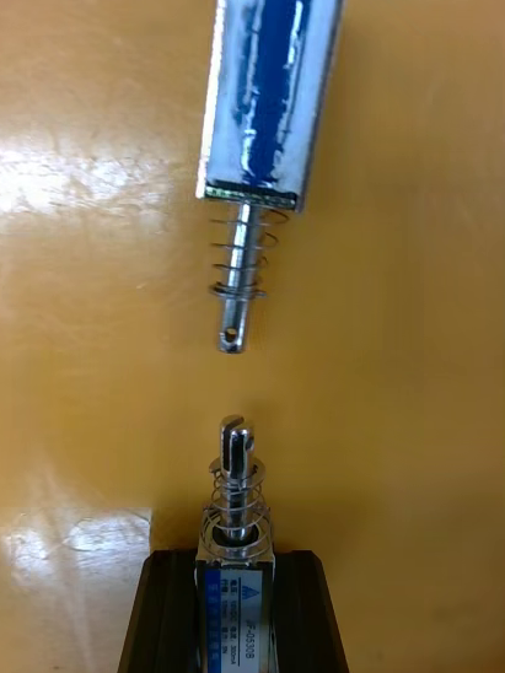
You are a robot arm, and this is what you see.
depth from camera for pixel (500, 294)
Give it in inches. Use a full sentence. The camera is separated from pixel (500, 294) by 3.5 in.
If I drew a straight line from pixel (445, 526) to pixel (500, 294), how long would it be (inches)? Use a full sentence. The straight-line distance between pixel (445, 526) and pixel (500, 294) is 2.0 in.
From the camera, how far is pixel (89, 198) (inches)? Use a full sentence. The camera sees pixel (89, 198) at a depth of 3.1 in.
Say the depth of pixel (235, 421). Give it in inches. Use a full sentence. In this image, the depth of pixel (235, 421) is roughly 3.3 in.
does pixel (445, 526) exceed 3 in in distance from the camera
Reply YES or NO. YES
